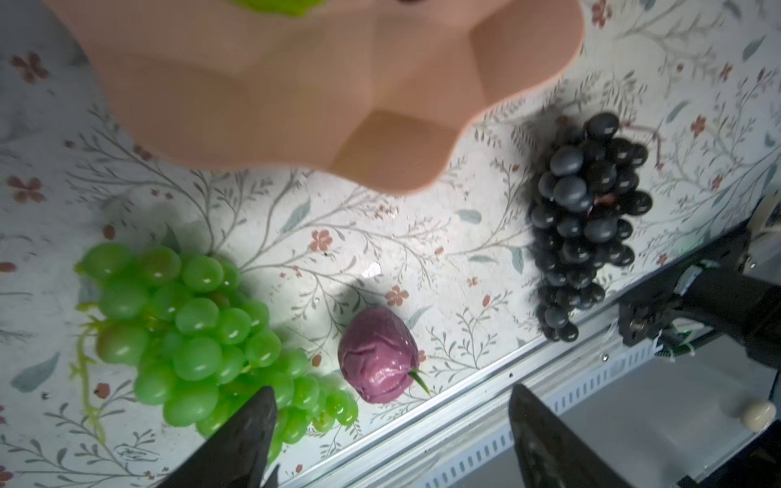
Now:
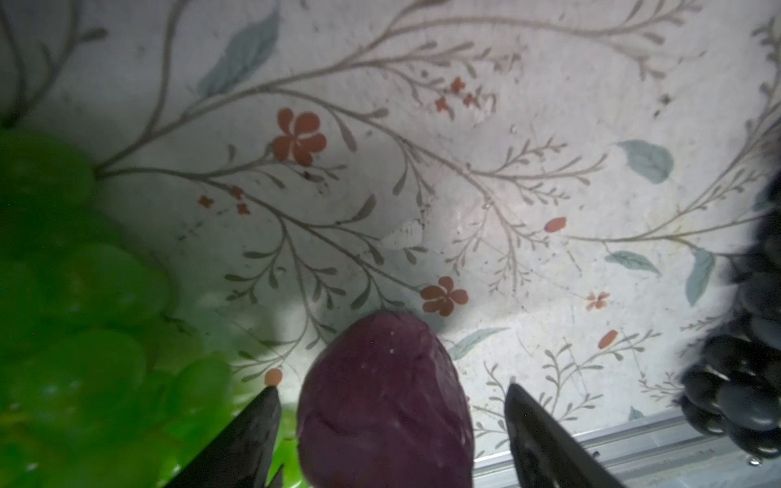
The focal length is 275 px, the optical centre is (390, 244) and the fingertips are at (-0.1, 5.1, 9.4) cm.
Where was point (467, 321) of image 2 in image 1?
[411, 306]
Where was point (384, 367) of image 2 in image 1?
[373, 326]
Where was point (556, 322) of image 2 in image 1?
[456, 297]
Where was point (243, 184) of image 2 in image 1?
[298, 263]
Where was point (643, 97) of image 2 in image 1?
[457, 194]
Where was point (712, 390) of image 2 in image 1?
[545, 314]
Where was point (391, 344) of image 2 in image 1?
[374, 317]
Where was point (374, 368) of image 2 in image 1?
[369, 327]
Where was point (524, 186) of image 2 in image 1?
[419, 238]
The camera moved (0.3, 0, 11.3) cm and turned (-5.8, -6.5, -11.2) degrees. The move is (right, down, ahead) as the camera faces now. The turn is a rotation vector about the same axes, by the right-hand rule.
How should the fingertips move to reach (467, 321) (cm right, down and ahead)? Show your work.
In image 1: (411, 306)
Lens distortion: small
Corrected for the turn = (411, 306) rotated by (5.8, 6.5, 11.2) degrees = (432, 284)
Parallax in y = 284 − 321 = -37 px
Pixels from centre = 284 − 244 = 40 px
Depth = (focal length × move down − pixels from centre × move ahead) ÷ parallax = (275 × 0 − 40 × 11.3) ÷ (-37) = (0 − 452) ÷ (-37) = -452 ÷ (-37) = 12.2 cm
Right of the camera ≈ 3.4 cm
Down from the camera ≈ 3.2 cm
From the fingertips = (right, down, depth) − fingertips = (3.4, 3.2, 12.2) − (-0.1, 5.1, 9.4) = (3.5, -1.9, 2.8) cm
Between the fingers? no
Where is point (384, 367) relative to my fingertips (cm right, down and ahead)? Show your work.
In image 1: (373, 326)
Lens distortion: small
Corrected for the turn = (373, 326) rotated by (5.8, 6.5, 11.2) degrees = (392, 295)
Parallax in y = 295 − 367 = -72 px
Pixels from centre = 295 − 244 = 51 px
Depth = (focal length × move down − pixels from centre × move ahead) ÷ parallax = (275 × 0 − 51 × 11.3) ÷ (-72) = (0 − 576.3) ÷ (-72) = -576.3 ÷ (-72) = 8.0 cm
Right of the camera ≈ -0.2 cm
Down from the camera ≈ 3.4 cm
From the fingertips = (right, down, depth) − fingertips = (-0.2, 3.4, 8.0) − (-0.1, 5.1, 9.4) = (-0.1, -1.7, -1.4) cm
Between the fingers? no
